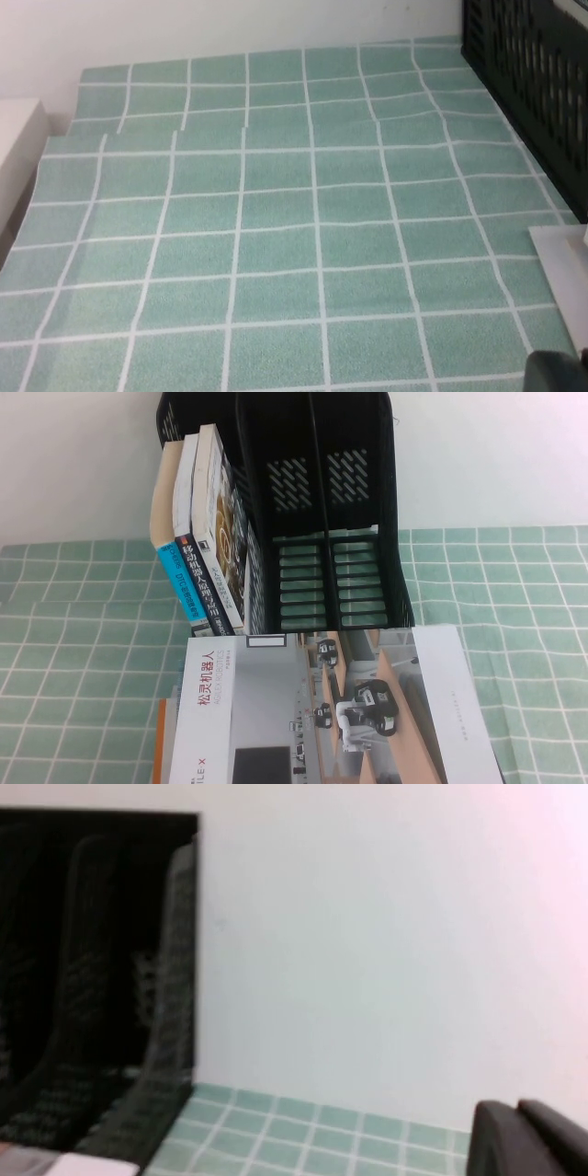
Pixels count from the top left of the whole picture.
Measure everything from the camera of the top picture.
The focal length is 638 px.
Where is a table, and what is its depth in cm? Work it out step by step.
Location: (273, 292)
Edge pixels: (7, 262), (531, 257)
Apparent size = √((531 - 7)² + (262 - 257)²) = 524 px
Physical size ≈ 30.3 cm
Depth = focal length · physical size / apparent size = 638 · 30.3 / 524 = 36.9 cm
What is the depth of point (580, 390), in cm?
9.7
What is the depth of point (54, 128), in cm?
59.1
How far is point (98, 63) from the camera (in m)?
0.561
